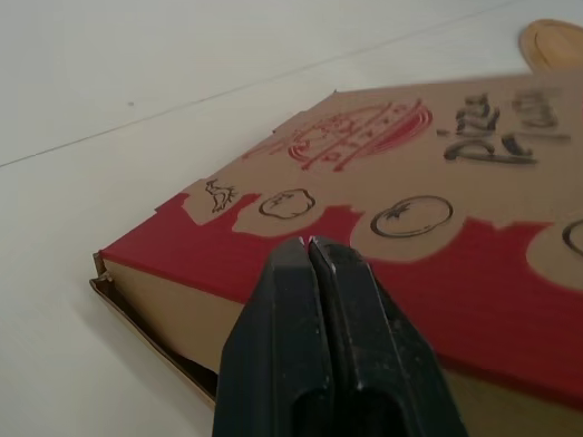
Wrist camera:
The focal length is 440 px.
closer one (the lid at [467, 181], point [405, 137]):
The lid at [467, 181].
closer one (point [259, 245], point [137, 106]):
Point [259, 245].
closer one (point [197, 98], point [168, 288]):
Point [168, 288].
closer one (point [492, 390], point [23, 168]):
Point [492, 390].
